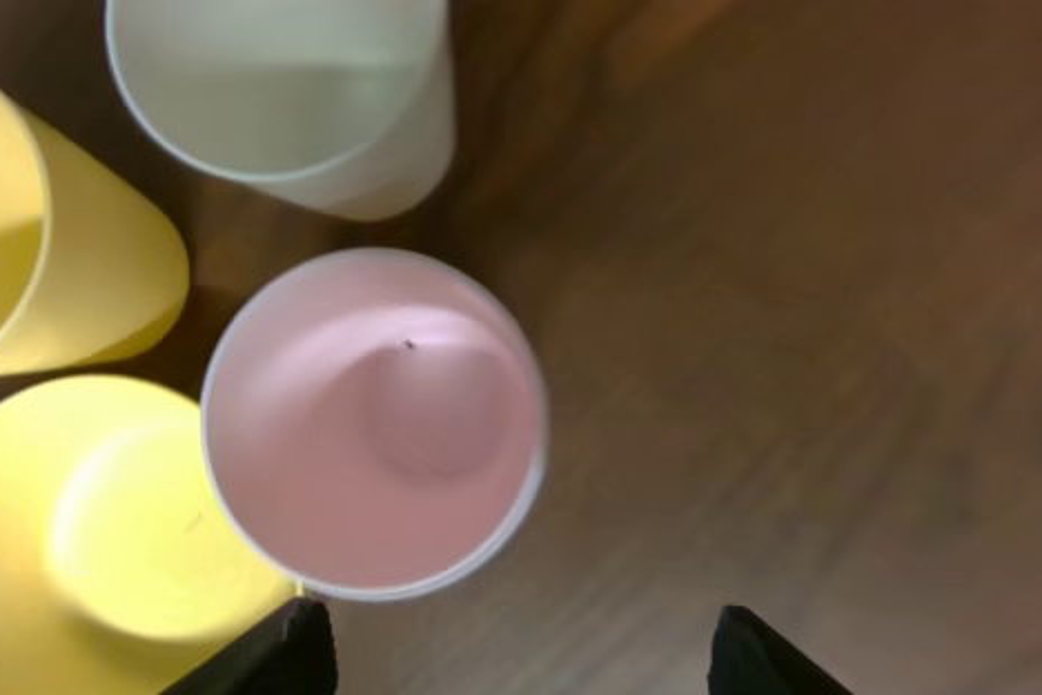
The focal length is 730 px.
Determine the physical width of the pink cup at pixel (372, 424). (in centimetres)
7.6 centimetres, roughly.
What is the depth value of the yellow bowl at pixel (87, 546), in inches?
9.8 inches from the camera.
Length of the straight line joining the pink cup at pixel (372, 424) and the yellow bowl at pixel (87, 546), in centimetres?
Roughly 11.0 centimetres in a straight line.
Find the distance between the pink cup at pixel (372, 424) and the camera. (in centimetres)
23.7 centimetres.
